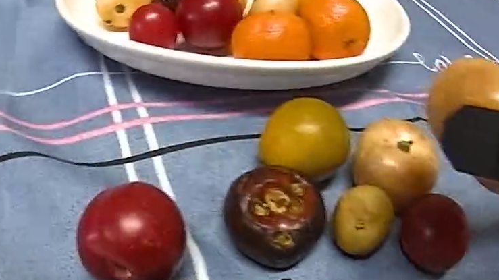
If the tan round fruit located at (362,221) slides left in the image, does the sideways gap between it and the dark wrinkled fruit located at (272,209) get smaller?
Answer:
yes
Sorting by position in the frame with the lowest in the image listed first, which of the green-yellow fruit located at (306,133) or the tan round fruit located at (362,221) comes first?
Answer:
the tan round fruit
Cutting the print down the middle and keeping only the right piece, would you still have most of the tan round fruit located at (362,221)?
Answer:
yes
